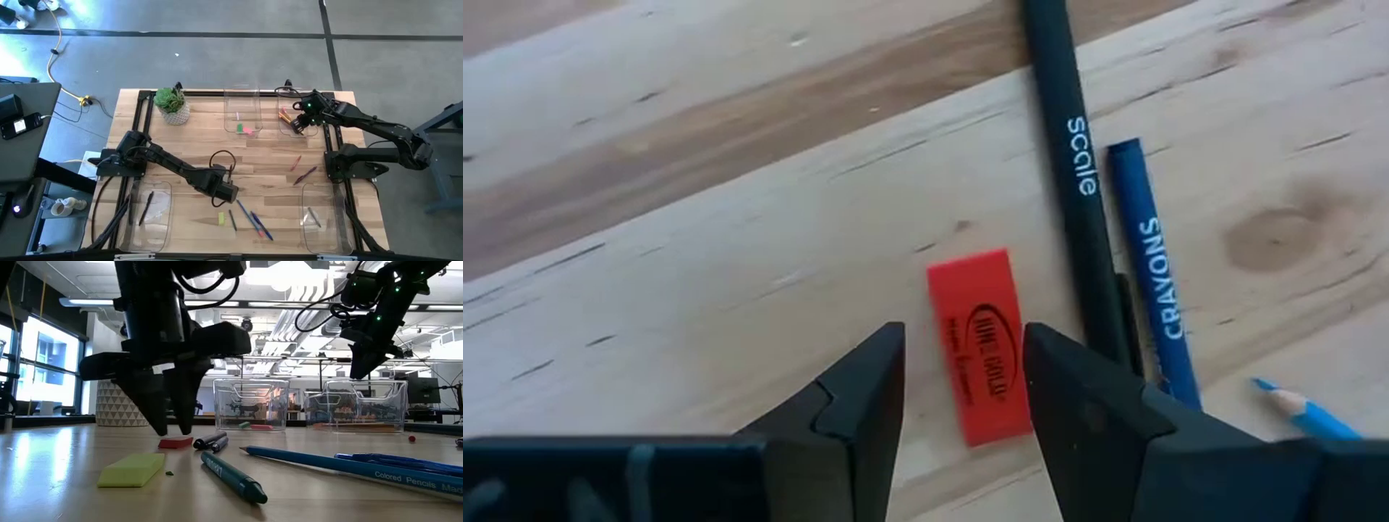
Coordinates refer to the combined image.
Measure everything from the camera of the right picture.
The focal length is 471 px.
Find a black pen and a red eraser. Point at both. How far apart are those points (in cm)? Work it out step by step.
Black pen: at (1071, 172), depth: about 11.0 cm
Red eraser: at (979, 349), depth: about 11.5 cm
Offset in the image plane: about 4.7 cm
Depth offset = 11.5 - 11.0 = 0.5 cm
Distance = sqrt(offset in the image plane^2 + depth offset^2) = sqrt(4.7^2 + 0.5^2) = 4.7 cm
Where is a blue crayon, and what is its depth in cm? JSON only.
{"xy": [1150, 276], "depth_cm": 11.5}
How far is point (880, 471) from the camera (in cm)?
7.6
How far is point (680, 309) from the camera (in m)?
0.109
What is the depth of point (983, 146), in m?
0.112
